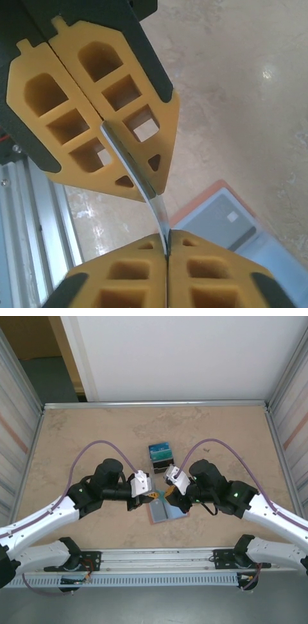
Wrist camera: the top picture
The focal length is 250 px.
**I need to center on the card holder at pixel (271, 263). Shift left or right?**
right

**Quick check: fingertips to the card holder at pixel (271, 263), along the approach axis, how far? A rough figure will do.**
11 cm

